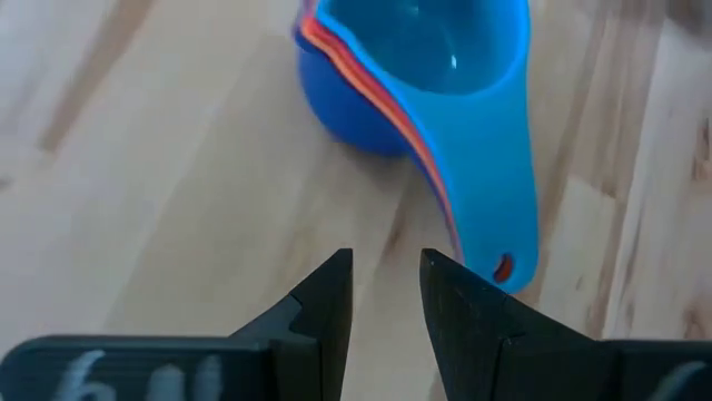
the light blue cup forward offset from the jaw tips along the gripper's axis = 0.068 m
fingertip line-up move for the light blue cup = right: 0.024 m, up: 0.065 m
